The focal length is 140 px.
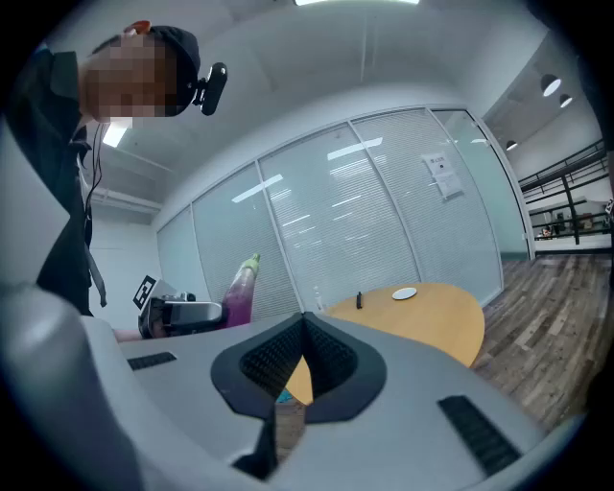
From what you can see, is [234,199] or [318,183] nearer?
[318,183]

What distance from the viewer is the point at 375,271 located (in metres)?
1.18

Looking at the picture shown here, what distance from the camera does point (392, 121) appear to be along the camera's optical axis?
45.73 inches

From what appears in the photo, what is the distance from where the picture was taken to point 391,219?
1170 millimetres

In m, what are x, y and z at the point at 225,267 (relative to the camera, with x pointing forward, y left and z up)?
(1.480, 0.897, -0.246)

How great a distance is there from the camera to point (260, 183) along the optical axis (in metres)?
1.43

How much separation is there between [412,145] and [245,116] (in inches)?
83.11

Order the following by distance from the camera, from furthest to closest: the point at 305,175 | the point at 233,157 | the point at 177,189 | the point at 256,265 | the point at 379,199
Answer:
the point at 177,189, the point at 233,157, the point at 305,175, the point at 379,199, the point at 256,265

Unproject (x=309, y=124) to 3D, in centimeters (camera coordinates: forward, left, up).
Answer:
(134.7, -2.6, 134.6)

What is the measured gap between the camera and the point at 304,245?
131.8 centimetres

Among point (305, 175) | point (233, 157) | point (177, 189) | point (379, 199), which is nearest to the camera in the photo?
point (379, 199)

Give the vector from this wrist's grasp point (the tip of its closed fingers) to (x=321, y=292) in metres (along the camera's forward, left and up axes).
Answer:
(1.162, -0.140, -0.381)

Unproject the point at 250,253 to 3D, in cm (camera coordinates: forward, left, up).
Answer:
(141.9, 57.0, -8.9)

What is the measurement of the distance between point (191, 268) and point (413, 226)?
256.2cm

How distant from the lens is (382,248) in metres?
1.18

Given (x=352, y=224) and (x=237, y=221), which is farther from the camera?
(x=237, y=221)

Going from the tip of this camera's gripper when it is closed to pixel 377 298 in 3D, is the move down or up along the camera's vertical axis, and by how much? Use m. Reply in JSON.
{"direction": "down", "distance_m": 0.327}

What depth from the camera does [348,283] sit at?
122.6cm

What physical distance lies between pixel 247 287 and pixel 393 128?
191.1 centimetres

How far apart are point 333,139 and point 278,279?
1523 millimetres

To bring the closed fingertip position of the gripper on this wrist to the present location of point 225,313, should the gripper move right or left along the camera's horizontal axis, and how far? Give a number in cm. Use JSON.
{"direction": "left", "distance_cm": 8.8}

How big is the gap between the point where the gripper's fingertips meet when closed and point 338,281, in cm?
120.3

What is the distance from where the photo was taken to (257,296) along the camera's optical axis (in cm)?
138.3

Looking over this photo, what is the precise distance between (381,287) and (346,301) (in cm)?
34.4

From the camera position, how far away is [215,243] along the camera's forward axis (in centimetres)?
152.7

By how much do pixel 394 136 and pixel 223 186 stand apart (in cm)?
199.9

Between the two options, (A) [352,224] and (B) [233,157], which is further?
(B) [233,157]
